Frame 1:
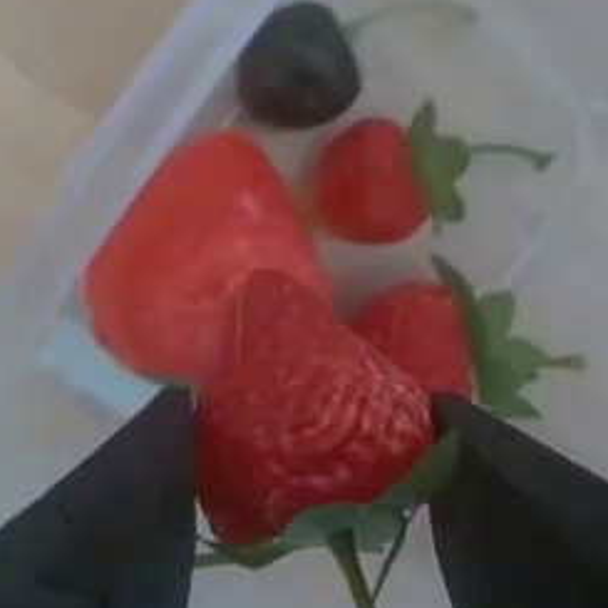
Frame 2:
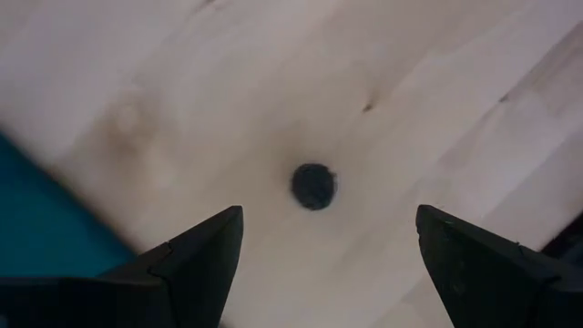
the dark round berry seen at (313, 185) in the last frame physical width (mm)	23
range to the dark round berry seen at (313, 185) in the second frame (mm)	144
